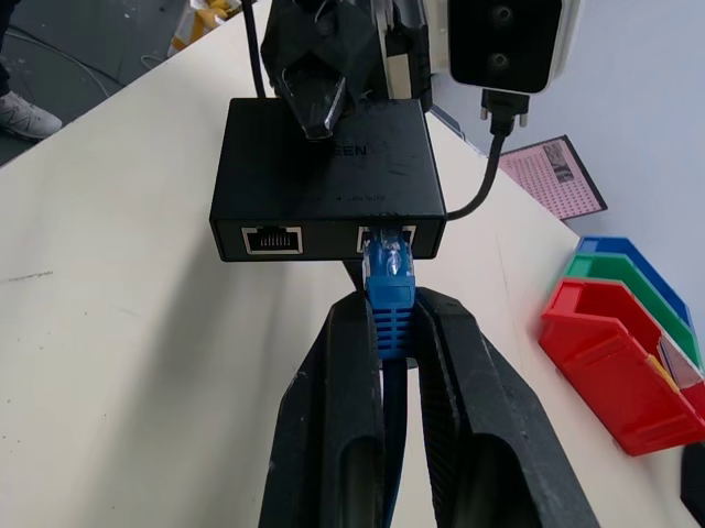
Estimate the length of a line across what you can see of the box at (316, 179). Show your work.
Real size ≈ 5.9 cm
Opposite edges: (216, 179), (438, 179)
Size in the image = 438 − 216 = 222 px
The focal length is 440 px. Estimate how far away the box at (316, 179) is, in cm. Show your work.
Depth = focal length × real size / size in the image = 440 × 5.9 / 222 = 11.7 cm
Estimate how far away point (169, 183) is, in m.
0.252
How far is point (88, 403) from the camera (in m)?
0.166
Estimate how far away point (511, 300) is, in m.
0.459
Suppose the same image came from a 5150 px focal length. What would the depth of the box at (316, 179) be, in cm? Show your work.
Depth = focal length × real size / size in the image = 5150 × 5.9 / 222 = 136.9 cm
